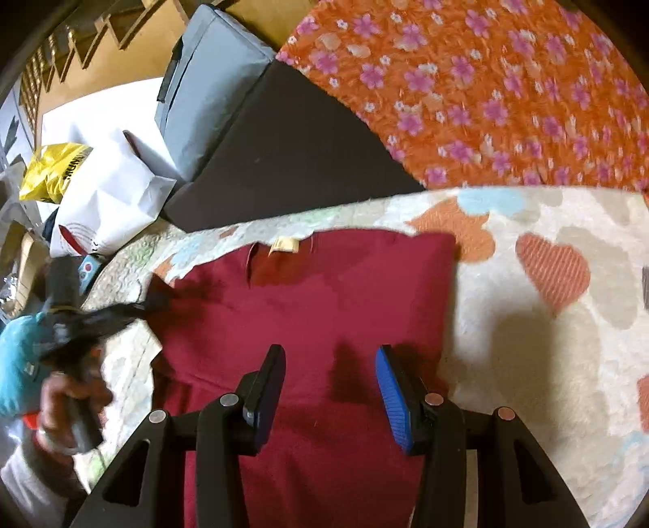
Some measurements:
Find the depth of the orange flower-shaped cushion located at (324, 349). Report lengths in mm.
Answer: orange flower-shaped cushion not found
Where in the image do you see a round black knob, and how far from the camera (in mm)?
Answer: not in frame
